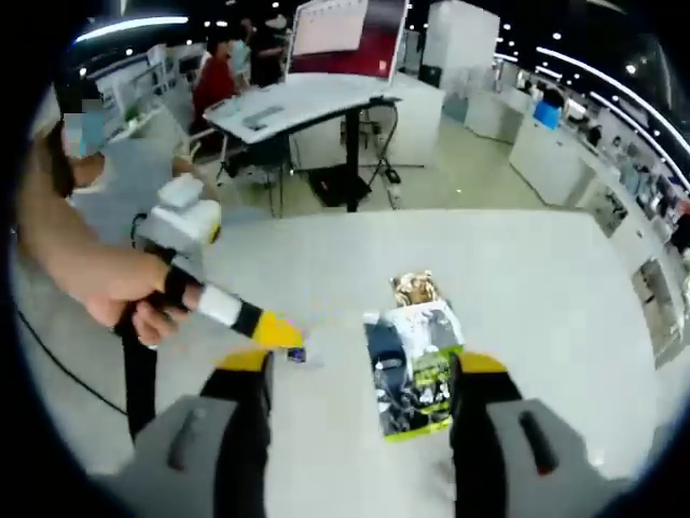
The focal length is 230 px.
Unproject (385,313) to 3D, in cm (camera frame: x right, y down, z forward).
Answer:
(3.3, 7.5, 27.5)

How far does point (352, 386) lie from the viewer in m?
0.217

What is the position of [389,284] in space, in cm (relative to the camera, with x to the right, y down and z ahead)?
(4.1, 4.2, 30.2)

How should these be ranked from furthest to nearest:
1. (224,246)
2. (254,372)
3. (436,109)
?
(436,109), (224,246), (254,372)

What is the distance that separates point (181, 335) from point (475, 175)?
8.189 ft

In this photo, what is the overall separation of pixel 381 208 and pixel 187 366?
58.78 inches

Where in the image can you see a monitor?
(345, 27)

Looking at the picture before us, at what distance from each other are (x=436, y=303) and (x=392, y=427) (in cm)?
16.8

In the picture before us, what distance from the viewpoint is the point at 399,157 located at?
1.894 meters

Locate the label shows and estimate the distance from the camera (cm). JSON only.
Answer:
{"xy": [298, 354], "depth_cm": 23.5}

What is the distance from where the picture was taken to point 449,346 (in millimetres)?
246

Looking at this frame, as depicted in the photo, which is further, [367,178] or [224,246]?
[367,178]

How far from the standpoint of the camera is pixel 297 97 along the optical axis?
0.295 m

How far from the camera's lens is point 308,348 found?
0.795ft

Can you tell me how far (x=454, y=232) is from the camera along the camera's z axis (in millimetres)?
372

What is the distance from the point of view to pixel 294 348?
0.784 ft

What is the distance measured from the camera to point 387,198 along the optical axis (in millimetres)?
1655

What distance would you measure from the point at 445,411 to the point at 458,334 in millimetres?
102

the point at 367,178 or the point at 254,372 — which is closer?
the point at 254,372
